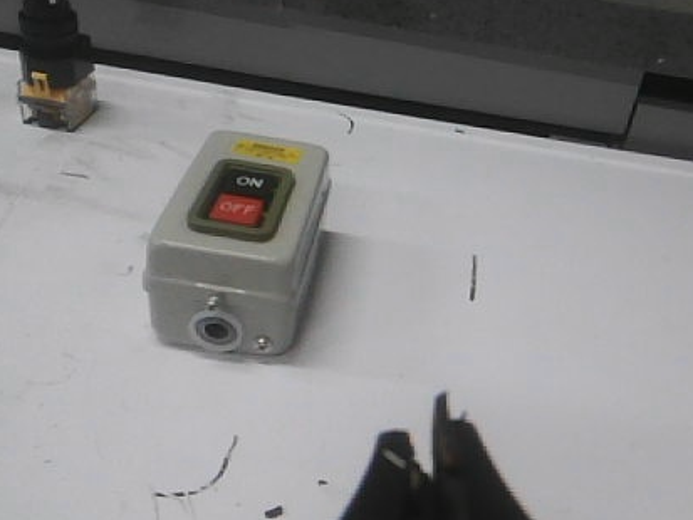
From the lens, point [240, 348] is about 33.1 centimeters away.
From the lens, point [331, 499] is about 28.5 centimeters away.
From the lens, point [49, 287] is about 36.1 centimeters away.
